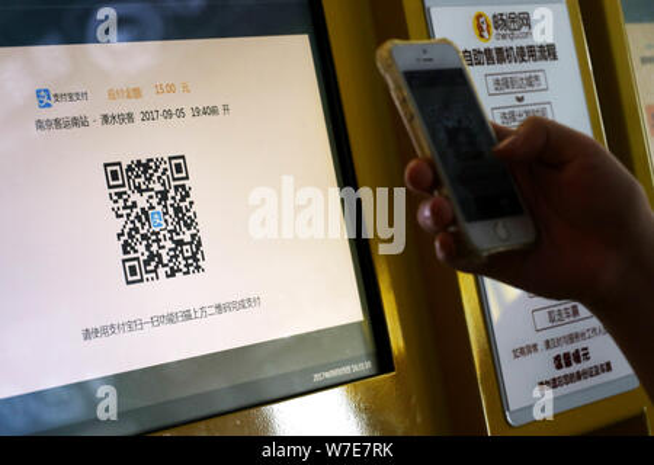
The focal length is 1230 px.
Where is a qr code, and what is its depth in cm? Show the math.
Position in the image: (154, 218)
Edges: (141, 160), (169, 276)
Apparent span = sqrt((169 - 141)**2 + (276 - 160)**2) = 119 px
Real span ~ 7.1 cm
Distance = focal length * real span / apparent span = 1230 * 7.1 / 119 = 73.4 cm
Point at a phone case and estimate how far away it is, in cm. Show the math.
Position in the image: (417, 130)
Edges: (388, 42), (470, 260)
Apparent span = sqrt((470 - 388)**2 + (260 - 42)**2) = 233 px
Real span ~ 12.6 cm
Distance = focal length * real span / apparent span = 1230 * 12.6 / 233 = 66.5 cm
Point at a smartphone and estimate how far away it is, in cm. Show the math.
Position in the image: (455, 144)
Edges: (406, 42), (510, 249)
Apparent span = sqrt((510 - 406)**2 + (249 - 42)**2) = 232 px
Real span ~ 12.4 cm
Distance = focal length * real span / apparent span = 1230 * 12.4 / 232 = 65.7 cm
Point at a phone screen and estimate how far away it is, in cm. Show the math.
Position in the image: (464, 144)
Edges: (428, 70), (499, 217)
Apparent span = sqrt((499 - 428)**2 + (217 - 70)**2) = 163 px
Real span ~ 8.8 cm
Distance = focal length * real span / apparent span = 1230 * 8.8 / 163 = 66.4 cm
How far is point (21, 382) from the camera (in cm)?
68.0
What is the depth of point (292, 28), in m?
0.80
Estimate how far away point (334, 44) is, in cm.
80.9
